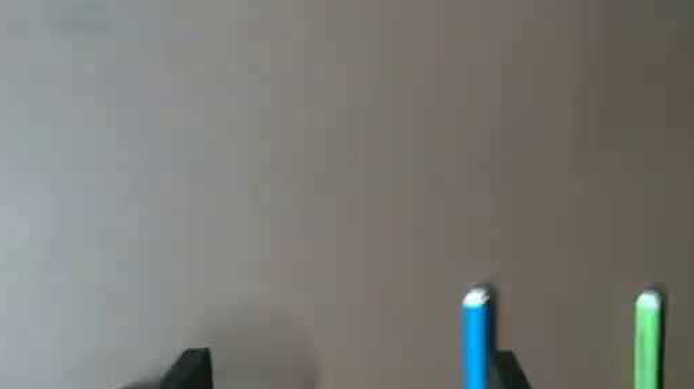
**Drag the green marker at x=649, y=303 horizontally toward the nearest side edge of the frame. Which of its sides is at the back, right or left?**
Left.

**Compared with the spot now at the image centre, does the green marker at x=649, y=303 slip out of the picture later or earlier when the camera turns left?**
Earlier.

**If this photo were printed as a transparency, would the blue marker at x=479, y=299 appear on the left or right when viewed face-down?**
Left.

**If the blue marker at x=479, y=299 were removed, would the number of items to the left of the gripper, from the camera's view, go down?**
No.

